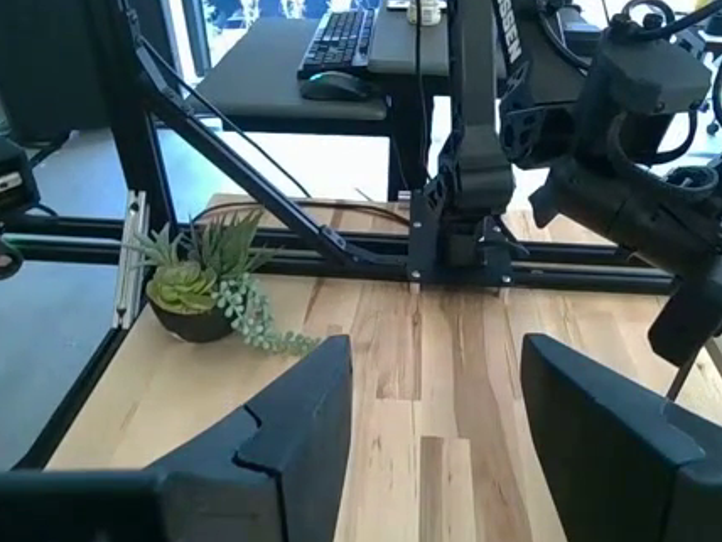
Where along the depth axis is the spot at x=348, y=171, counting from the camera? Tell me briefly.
Maybe 1007 mm.
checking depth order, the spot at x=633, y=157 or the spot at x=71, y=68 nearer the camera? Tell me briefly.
The spot at x=633, y=157 is nearer the lens.
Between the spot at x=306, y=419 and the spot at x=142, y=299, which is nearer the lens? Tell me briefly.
The closer one is the spot at x=306, y=419.
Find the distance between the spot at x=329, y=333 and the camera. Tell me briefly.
Around 600 mm.
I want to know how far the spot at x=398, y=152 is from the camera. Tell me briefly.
1000 mm, roughly.
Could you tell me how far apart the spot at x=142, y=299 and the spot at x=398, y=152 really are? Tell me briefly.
Roughly 544 mm.
